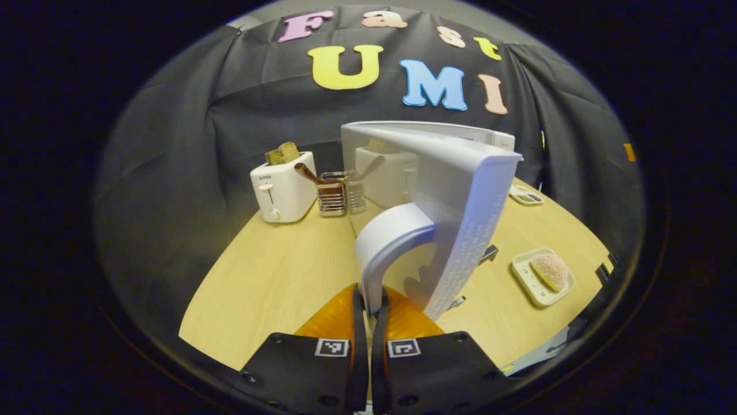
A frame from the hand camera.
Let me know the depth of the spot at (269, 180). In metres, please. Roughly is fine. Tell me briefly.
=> The camera is separated from the spot at (269, 180) by 0.40m.
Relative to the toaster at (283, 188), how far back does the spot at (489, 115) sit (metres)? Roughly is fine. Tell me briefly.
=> The difference in camera distance, the spot at (489, 115) minus the toaster at (283, 188), is 0.33m.
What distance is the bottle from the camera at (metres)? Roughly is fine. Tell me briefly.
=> I don't see a bottle.
